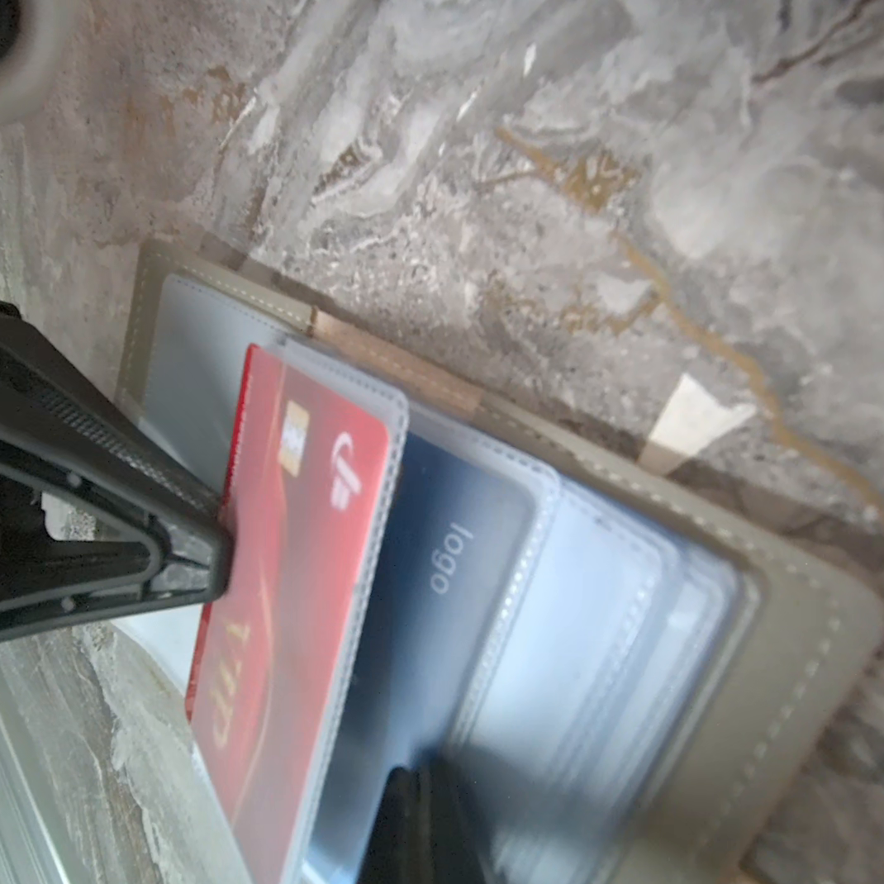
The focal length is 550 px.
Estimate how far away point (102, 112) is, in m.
0.169
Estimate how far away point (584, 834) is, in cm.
7.7
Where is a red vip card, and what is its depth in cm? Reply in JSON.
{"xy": [309, 454], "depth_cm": 9.5}
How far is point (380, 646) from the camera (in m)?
0.096
